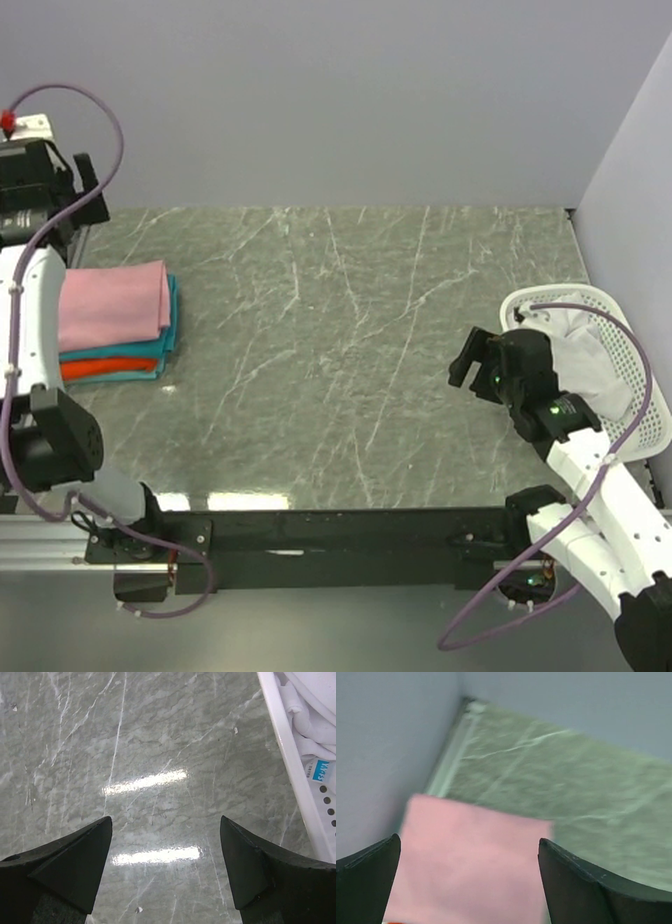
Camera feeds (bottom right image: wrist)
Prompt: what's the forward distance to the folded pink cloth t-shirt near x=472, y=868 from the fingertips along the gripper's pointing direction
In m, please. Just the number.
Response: 0.089

